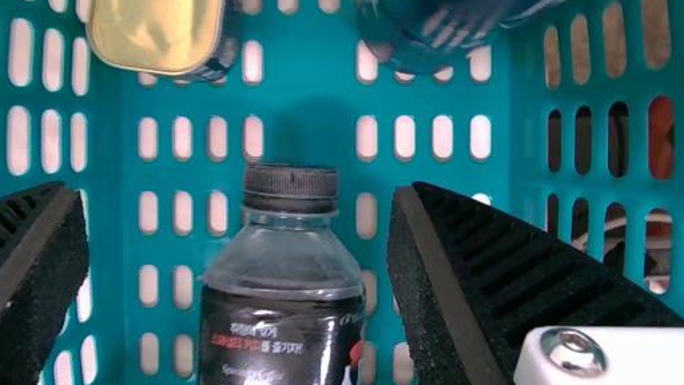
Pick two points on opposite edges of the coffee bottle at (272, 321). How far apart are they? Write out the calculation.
Real span: about 6.2 cm
Edges: (200, 320), (363, 323)
Span in pixels = sqrt((363 - 200)^2 + (323 - 320)^2) = 163 px
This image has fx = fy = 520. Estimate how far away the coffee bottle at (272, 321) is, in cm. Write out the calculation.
Depth = focal length * real span / span in pixels = 520 * 6.2 / 163 = 19.8 cm
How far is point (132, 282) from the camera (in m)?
0.27
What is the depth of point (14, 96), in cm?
19.4
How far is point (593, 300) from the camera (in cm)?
8.0
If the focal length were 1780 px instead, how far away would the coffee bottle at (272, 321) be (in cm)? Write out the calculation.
Depth = focal length * real span / span in pixels = 1780 * 6.2 / 163 = 67.7 cm
